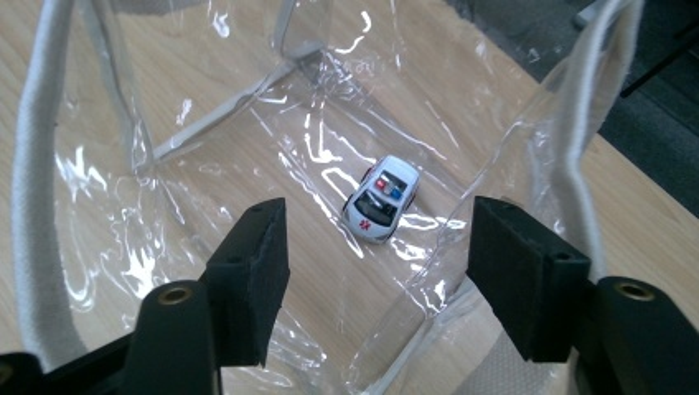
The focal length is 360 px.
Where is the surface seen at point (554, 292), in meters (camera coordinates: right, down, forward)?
(0.040, 0.018, 0.069)

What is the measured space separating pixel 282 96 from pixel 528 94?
9.36 inches

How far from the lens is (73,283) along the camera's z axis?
242 mm

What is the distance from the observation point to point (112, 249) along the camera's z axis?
252 mm

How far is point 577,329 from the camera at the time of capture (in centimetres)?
7.0

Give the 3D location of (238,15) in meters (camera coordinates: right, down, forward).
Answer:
(-0.102, -0.171, 0.332)

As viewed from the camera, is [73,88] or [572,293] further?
[73,88]

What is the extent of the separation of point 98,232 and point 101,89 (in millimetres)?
122

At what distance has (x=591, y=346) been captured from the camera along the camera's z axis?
6.5 cm

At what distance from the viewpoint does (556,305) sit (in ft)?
0.228

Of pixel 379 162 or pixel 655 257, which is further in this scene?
pixel 655 257

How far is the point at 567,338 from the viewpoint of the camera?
0.234 feet

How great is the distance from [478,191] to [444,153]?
4.4 cm

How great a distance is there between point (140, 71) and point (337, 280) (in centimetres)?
23.9

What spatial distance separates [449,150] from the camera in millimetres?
316

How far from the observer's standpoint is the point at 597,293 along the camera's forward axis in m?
0.065

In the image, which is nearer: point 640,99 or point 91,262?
point 91,262
